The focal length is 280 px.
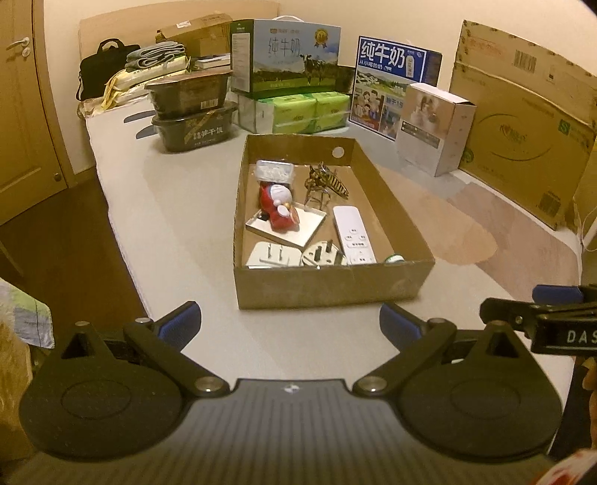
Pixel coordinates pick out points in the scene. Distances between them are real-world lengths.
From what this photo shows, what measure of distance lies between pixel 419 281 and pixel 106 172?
64.5 cm

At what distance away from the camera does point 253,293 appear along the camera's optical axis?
27.2 cm

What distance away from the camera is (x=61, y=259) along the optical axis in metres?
0.947

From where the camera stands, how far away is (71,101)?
1.025 metres

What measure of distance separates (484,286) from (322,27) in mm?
680

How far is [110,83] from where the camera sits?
0.881 m

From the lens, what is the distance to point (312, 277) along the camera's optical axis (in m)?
0.264

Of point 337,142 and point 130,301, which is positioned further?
point 130,301

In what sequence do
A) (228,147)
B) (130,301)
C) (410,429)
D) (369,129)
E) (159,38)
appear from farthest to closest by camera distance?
(159,38) > (130,301) > (369,129) > (228,147) > (410,429)

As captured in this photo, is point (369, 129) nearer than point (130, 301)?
Yes

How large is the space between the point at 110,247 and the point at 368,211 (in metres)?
1.087

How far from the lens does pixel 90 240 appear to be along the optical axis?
1.050 meters

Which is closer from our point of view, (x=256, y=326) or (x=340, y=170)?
(x=256, y=326)

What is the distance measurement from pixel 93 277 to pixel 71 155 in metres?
0.880

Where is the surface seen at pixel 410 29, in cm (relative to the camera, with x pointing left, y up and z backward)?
(-57.4, 100.1, -98.2)

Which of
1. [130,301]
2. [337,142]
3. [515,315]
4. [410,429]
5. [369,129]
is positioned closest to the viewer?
[410,429]

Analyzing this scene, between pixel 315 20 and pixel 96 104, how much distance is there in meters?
1.364

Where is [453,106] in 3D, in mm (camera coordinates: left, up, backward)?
(-328, 263, -452)

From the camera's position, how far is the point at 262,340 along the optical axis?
0.871 feet

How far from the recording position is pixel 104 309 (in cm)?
81.6

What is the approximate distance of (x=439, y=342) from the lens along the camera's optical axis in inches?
2.96

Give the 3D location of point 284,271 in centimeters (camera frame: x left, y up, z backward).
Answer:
(0.7, -3.2, -25.5)

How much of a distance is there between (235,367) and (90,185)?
168.6 cm
